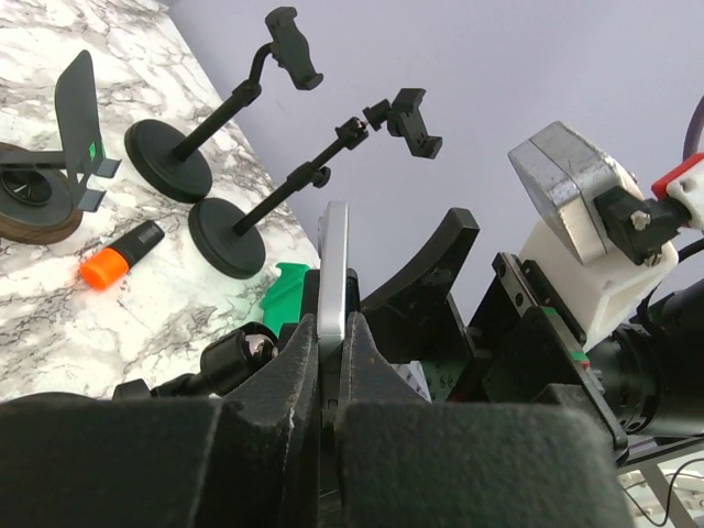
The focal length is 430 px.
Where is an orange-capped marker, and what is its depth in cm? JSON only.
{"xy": [128, 250], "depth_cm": 38.8}
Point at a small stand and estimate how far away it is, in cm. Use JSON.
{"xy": [167, 158], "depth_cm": 50.1}
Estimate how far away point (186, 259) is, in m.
0.469
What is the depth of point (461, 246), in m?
0.215
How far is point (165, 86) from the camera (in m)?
0.606
